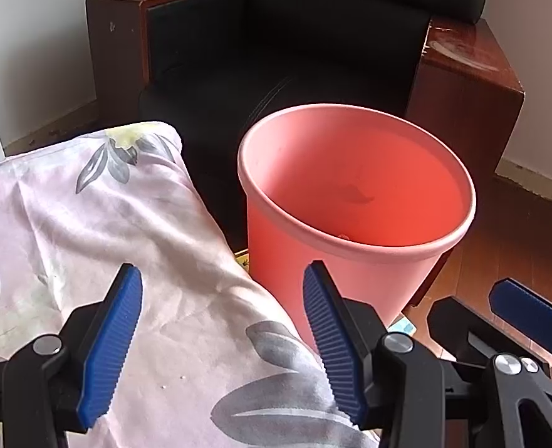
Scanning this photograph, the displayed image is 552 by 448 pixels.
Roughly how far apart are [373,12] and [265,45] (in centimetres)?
32.0

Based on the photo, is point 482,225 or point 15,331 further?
point 482,225

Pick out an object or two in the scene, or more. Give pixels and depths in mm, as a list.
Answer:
- bed (41,250): 270 mm

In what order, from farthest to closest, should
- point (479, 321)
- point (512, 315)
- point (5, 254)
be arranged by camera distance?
1. point (5, 254)
2. point (512, 315)
3. point (479, 321)

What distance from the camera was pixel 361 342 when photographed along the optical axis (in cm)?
8.5

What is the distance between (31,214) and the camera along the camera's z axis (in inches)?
11.39

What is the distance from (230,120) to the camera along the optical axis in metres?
0.704

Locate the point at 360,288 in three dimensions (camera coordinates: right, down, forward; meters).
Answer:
(0.066, 0.051, 0.295)

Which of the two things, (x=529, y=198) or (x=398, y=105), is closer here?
(x=398, y=105)

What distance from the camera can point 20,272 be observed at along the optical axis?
0.826 feet

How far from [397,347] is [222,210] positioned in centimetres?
75.8

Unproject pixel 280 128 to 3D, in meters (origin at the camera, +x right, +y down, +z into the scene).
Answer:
(0.005, -0.099, 0.395)

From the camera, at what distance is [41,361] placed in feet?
0.219

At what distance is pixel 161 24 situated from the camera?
72.5cm

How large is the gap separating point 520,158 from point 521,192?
12.6 centimetres

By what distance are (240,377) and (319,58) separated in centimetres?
92.5

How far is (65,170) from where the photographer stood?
32.9 centimetres

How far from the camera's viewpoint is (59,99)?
1.121m
